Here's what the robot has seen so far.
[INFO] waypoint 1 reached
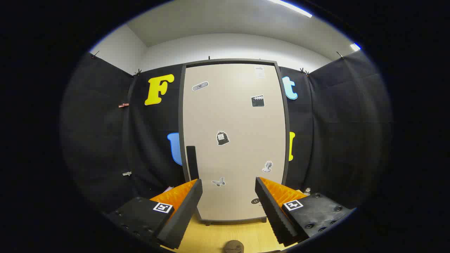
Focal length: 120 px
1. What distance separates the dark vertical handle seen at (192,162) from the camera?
36.2 cm
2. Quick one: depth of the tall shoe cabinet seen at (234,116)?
36.5 cm
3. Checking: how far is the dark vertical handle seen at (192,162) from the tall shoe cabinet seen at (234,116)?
22.5 cm
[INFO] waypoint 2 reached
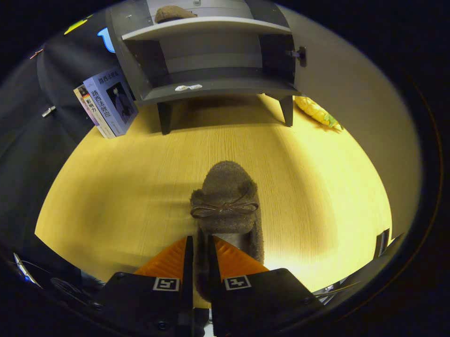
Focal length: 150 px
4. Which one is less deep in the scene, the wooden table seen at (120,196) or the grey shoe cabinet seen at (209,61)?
the wooden table
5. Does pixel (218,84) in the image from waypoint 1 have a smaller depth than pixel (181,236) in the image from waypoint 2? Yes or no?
no
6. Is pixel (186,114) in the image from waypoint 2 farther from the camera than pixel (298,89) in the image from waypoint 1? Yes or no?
no
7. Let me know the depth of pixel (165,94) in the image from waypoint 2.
26.5 cm
